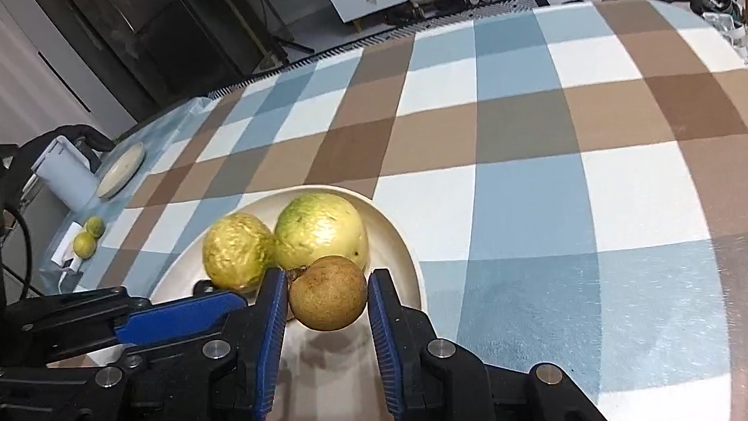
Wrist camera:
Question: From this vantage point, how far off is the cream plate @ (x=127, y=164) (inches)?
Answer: About 35 in.

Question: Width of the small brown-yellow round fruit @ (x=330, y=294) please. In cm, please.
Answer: About 3 cm.

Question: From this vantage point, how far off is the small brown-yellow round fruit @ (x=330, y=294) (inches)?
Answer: About 5 in.

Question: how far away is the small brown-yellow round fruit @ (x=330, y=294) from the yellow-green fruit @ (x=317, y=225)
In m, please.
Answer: About 0.05 m.

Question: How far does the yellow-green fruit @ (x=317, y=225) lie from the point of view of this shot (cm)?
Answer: About 17 cm.

